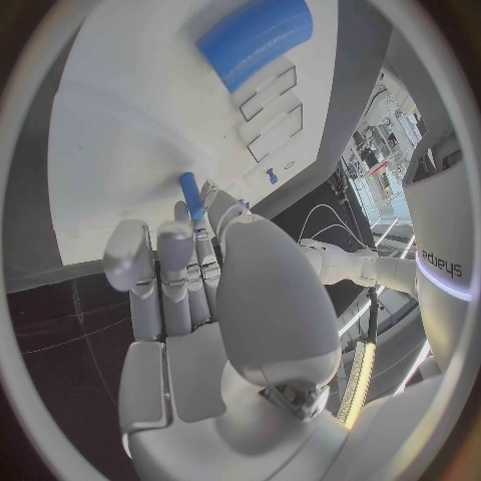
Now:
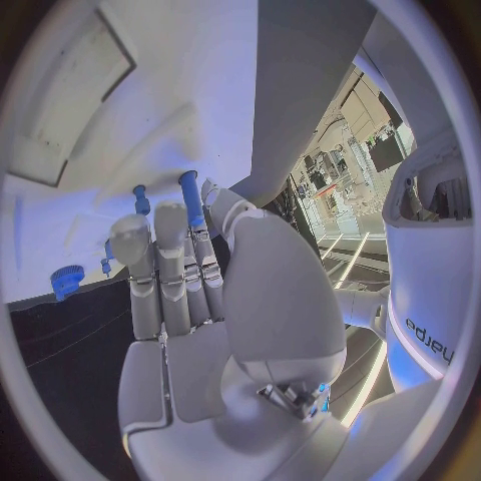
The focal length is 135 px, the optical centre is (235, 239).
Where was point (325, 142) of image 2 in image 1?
[372, 116]
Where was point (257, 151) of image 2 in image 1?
[321, 146]
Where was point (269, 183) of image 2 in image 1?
[326, 166]
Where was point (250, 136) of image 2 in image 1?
[319, 140]
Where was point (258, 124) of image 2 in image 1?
[324, 133]
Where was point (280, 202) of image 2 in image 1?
[333, 182]
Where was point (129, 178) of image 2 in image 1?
[269, 164]
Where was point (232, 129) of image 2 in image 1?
[313, 139]
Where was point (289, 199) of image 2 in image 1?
[341, 179]
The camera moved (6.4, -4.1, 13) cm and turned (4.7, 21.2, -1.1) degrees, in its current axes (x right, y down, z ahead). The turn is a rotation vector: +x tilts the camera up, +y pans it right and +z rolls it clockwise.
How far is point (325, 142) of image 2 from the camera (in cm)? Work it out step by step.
Match in image 1: (372, 116)
Lens distortion: too large to triangulate
Depth ≈ 173.3 cm
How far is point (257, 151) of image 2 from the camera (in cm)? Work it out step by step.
Match in image 1: (321, 146)
Lens distortion: too large to triangulate
Depth ≈ 17.8 cm
